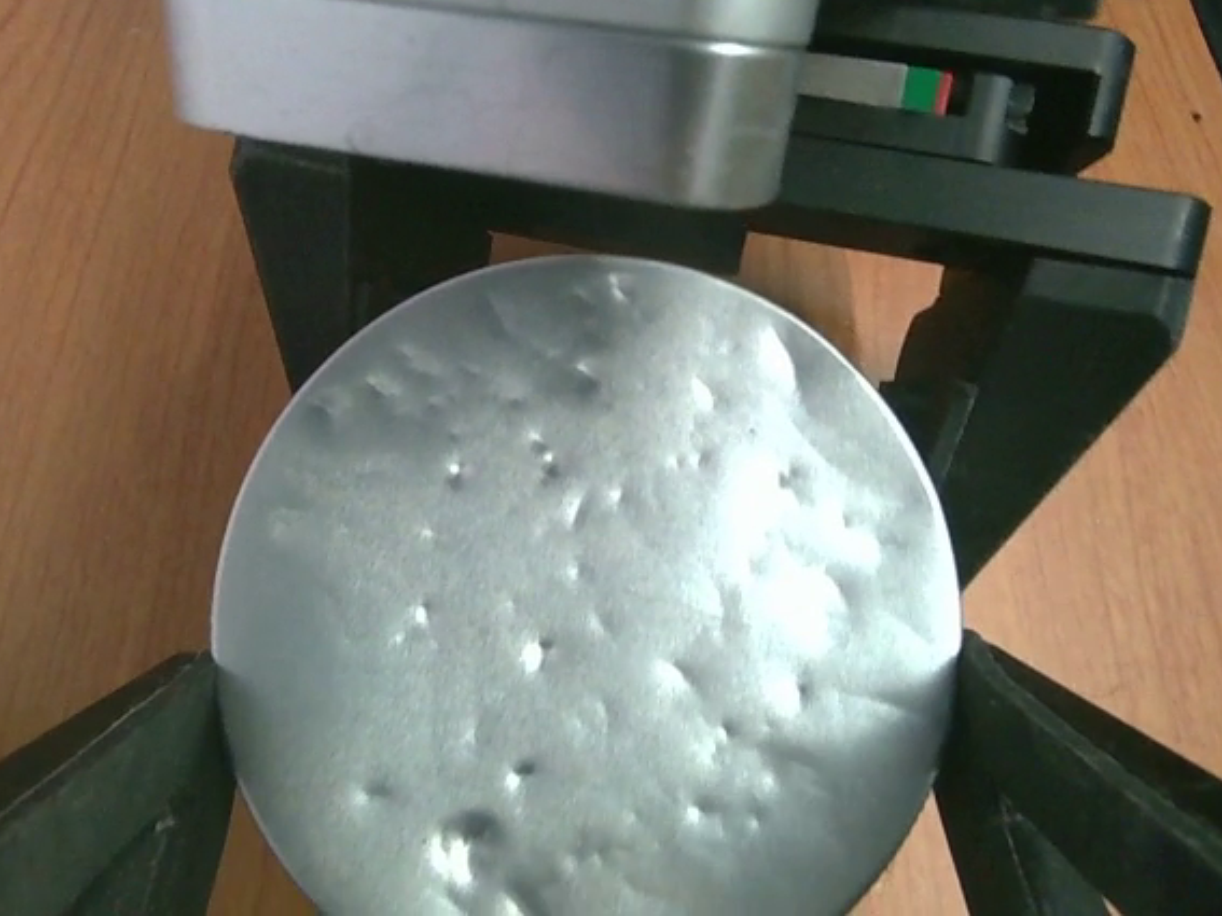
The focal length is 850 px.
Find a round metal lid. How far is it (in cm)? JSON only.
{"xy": [589, 602], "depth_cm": 9.3}
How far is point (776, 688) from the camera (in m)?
0.090
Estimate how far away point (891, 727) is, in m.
0.072
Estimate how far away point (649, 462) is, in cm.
9.8
